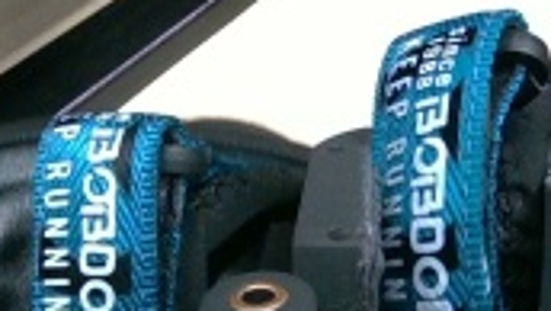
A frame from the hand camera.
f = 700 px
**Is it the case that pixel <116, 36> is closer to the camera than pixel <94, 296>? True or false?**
False

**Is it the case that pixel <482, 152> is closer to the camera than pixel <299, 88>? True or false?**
True

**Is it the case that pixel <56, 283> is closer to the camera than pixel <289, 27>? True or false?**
True

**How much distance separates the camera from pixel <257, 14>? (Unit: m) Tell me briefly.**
It's about 0.259 meters away.

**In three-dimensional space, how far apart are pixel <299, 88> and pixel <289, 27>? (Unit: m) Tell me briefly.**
My estimate is 0.031 meters.

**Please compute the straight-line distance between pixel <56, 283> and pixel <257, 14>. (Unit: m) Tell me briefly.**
I'd say 0.182 meters.

